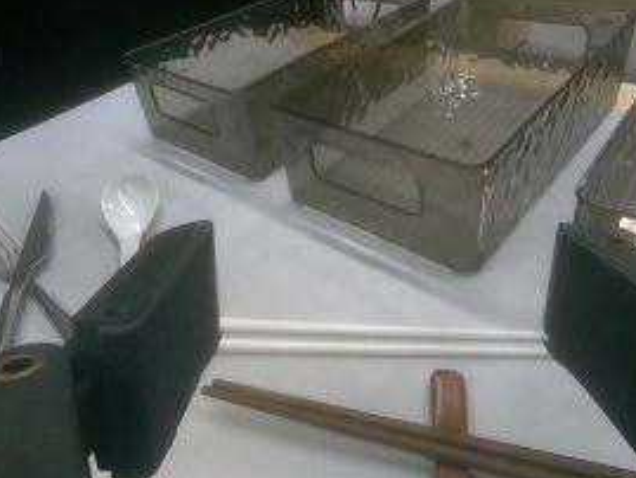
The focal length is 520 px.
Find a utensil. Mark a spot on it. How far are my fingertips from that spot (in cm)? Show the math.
Where the fingertips would meet: at (375, 248), depth: about 11.2 cm
Utensil: at (131, 188), depth: about 38.8 cm
Ahead = object depth - fingertip depth = 38.8 - 11.2 = 27.6 cm
Right of the fingertips: about -16.3 cm
Down from the fingertips: about -2.9 cm
Total distance = sqrt(ahead^2 + right^2 + down^2) = sqrt(27.6^2 + (-16.3)^2 + (-2.9)^2) = 32.2 cm
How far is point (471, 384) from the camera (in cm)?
24.6
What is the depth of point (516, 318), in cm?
27.4
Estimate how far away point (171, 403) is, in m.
0.07
